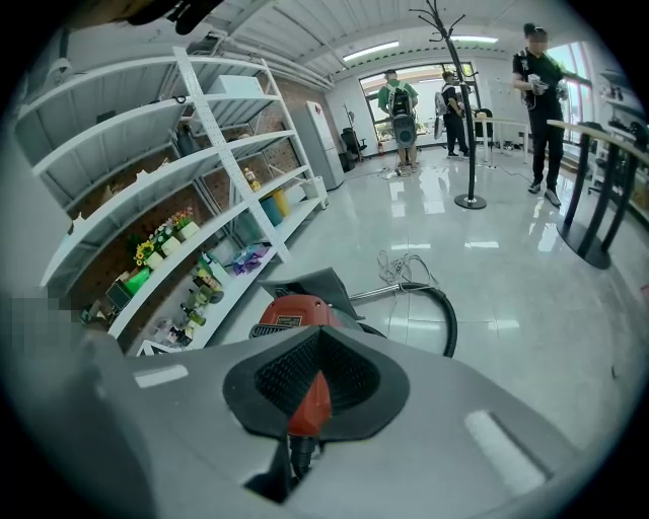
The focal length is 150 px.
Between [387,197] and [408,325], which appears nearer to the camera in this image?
[408,325]

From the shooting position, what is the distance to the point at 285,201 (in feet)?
5.314

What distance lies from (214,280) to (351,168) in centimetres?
391.9

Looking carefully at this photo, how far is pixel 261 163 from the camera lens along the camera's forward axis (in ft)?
5.758

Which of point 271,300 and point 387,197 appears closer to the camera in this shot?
point 271,300

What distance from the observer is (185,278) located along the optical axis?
1038 mm

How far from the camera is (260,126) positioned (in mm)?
1686

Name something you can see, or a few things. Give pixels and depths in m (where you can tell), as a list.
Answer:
- vacuum cleaner (294, 313): 0.301 m
- distant coat stand (469, 132)

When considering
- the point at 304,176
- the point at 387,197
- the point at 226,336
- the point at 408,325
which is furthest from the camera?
the point at 304,176

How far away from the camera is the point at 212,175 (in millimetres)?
1233

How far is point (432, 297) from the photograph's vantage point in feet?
1.977

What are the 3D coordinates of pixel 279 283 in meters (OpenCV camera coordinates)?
(-0.131, 0.071, 0.442)

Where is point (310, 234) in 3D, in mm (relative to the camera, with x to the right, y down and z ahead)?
(-128, -250, 1524)

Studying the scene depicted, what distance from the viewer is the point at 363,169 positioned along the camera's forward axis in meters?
3.153

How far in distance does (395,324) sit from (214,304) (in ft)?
3.536

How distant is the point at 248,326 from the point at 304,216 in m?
1.148

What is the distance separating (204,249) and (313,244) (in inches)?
40.84

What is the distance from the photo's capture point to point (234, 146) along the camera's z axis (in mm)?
830
